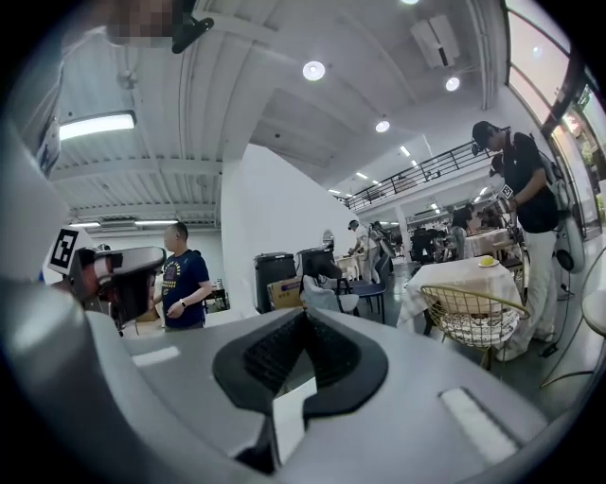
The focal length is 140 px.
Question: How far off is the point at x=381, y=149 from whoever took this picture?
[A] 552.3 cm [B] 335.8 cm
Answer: A

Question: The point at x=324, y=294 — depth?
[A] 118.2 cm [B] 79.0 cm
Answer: A

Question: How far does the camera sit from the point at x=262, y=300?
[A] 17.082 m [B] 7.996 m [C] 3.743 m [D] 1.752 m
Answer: D

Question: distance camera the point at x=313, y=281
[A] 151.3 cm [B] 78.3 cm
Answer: A

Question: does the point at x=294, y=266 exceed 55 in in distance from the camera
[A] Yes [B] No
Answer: A

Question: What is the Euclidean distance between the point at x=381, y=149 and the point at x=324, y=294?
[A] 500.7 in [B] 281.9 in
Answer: B

